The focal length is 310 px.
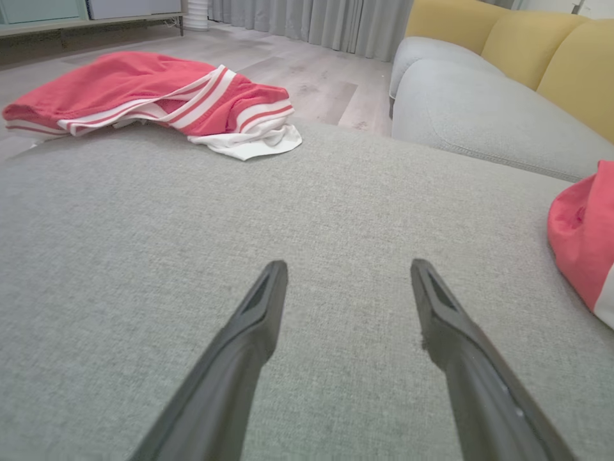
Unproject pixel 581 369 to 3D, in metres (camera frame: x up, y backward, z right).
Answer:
(-0.083, -0.159, 0.163)

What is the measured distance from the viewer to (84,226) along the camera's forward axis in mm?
222

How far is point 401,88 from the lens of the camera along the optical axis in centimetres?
131.1

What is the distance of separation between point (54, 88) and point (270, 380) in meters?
0.346

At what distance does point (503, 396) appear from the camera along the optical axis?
0.054m

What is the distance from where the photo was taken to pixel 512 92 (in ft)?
3.144

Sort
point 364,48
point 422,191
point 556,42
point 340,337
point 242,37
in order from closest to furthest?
point 340,337 < point 422,191 < point 556,42 < point 242,37 < point 364,48

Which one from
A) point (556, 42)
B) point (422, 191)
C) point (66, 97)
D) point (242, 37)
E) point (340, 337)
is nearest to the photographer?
point (340, 337)

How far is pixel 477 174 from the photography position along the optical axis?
345 mm

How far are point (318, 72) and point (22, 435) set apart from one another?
101.53 inches

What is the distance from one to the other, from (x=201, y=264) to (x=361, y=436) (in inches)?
5.25

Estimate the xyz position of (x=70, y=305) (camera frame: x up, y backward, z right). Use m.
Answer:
(-0.040, -0.178, -0.126)

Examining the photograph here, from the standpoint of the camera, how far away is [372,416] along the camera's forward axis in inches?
5.59

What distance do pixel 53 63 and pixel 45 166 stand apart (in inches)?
74.72

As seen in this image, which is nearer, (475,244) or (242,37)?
(475,244)

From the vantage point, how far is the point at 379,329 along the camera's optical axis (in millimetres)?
174

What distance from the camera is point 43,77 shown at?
1509 millimetres

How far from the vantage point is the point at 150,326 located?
0.171 metres

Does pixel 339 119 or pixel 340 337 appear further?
pixel 339 119

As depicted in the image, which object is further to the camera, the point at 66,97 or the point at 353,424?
the point at 66,97

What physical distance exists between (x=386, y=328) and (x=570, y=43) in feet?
5.441

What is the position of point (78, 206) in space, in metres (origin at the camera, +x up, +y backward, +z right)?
(0.017, -0.238, -0.160)

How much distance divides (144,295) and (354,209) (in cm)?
15.8
